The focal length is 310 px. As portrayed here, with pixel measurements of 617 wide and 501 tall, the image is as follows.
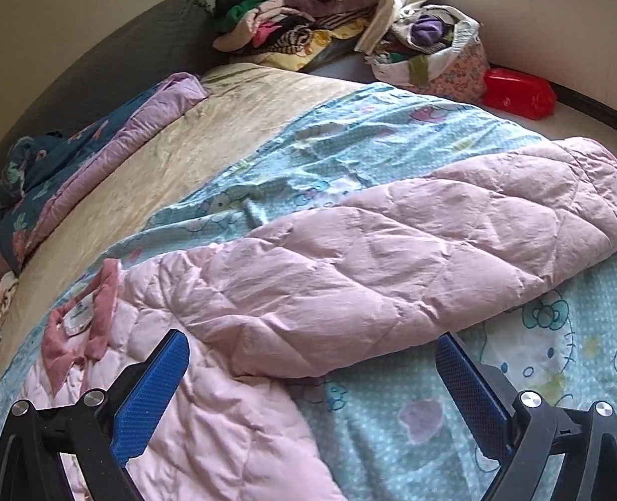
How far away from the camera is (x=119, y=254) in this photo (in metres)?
0.49

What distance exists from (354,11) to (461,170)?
4.918 feet

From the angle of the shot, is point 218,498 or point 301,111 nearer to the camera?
point 218,498

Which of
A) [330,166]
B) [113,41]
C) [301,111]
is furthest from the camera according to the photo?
[113,41]

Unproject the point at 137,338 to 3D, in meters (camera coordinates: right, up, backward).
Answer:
(-0.195, -0.100, -0.298)

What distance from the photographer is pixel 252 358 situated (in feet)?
0.72

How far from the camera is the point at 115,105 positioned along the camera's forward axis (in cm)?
140.0

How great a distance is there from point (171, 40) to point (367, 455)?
80.28 inches

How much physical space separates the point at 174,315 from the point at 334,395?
0.19 metres

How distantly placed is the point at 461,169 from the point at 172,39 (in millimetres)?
1887

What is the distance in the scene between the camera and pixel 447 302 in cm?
19.1

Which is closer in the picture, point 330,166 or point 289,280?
point 289,280

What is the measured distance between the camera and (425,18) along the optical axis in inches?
39.85

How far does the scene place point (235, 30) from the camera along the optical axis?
1233mm

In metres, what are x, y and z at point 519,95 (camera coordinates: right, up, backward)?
(0.956, 0.706, -1.002)

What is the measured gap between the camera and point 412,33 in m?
1.04

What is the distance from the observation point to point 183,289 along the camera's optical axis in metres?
0.31

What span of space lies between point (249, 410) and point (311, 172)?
314 millimetres

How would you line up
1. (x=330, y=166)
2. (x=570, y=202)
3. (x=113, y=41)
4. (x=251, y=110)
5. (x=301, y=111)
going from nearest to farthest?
(x=570, y=202) → (x=330, y=166) → (x=301, y=111) → (x=251, y=110) → (x=113, y=41)

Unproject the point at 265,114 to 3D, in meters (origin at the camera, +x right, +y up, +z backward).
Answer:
(-0.101, 0.312, -0.651)

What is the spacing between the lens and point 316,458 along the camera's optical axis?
171mm

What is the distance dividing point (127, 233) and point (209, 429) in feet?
1.61
